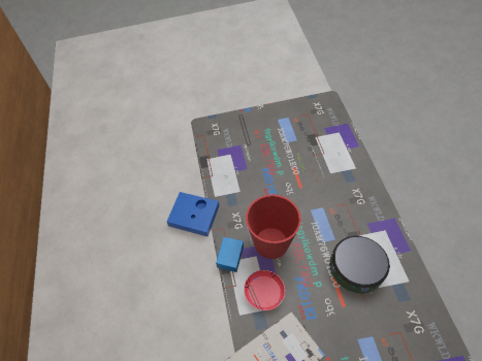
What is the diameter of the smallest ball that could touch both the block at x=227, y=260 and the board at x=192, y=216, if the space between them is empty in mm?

31

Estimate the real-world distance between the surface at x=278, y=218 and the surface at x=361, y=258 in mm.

142

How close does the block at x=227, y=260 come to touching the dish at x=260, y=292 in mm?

22

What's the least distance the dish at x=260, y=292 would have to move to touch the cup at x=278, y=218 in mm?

24

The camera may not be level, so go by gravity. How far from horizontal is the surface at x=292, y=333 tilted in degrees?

0

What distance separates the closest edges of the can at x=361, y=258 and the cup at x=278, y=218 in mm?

65

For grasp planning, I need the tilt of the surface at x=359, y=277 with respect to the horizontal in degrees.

1

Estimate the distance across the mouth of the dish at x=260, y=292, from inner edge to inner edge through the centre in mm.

62

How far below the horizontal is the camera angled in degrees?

57

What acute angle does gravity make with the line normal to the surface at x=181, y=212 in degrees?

0

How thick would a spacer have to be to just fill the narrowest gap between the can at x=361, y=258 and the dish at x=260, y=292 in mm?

80

